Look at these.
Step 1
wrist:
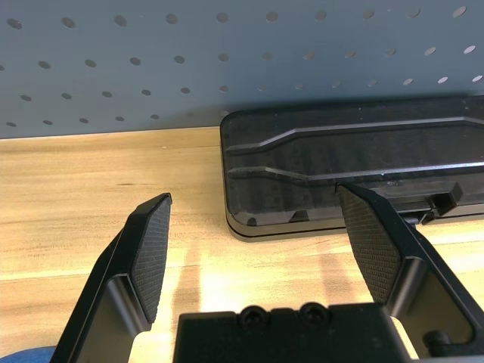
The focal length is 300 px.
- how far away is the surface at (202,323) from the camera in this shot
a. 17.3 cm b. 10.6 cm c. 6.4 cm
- c
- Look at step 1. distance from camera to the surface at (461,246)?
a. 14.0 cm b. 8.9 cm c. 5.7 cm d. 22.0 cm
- d
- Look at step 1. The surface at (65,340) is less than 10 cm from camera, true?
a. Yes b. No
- a
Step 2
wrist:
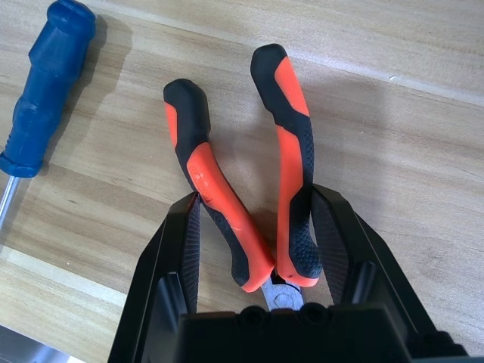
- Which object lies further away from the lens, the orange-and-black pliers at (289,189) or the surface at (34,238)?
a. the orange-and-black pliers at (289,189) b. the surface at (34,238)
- b
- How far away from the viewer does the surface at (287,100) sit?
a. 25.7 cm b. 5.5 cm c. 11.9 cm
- c
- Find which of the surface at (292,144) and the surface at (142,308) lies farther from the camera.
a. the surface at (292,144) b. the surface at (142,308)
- a
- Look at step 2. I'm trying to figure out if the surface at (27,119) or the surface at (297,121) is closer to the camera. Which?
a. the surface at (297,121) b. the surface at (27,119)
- a
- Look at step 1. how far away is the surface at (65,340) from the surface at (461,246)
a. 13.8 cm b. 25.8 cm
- b
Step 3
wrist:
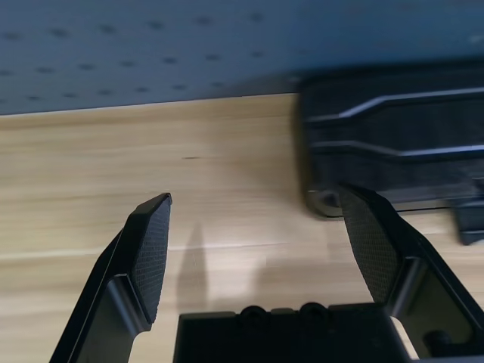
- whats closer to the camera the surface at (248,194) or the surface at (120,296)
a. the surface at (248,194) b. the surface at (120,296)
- b
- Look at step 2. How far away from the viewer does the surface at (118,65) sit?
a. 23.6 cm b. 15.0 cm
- b
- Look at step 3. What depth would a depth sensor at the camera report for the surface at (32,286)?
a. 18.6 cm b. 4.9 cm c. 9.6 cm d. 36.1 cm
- a
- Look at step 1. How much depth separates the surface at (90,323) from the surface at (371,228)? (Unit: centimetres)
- 3.2 cm.
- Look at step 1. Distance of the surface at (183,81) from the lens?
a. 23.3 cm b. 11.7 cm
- a
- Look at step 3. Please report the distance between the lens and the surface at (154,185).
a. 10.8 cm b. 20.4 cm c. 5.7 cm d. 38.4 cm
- b
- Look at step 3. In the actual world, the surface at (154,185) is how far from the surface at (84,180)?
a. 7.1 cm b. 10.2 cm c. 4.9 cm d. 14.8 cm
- c
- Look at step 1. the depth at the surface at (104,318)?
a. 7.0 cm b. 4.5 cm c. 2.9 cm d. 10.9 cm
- a
